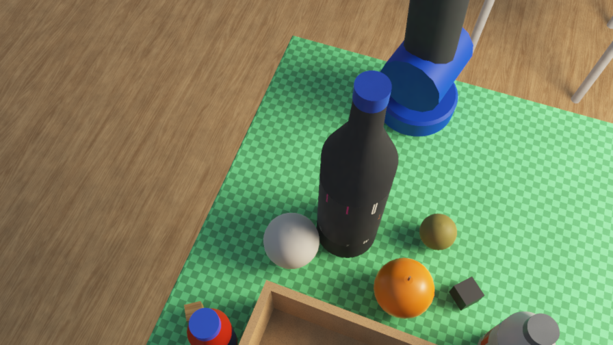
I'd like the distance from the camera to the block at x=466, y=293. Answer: Around 0.644 meters.
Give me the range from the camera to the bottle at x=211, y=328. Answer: Around 0.546 meters.
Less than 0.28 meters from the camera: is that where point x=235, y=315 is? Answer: No.
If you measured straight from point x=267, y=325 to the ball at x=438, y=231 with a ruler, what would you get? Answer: Around 0.229 meters.
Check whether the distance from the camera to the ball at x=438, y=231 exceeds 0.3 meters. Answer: Yes.
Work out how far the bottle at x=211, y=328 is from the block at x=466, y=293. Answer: Around 0.296 meters.
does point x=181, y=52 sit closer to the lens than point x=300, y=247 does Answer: No.
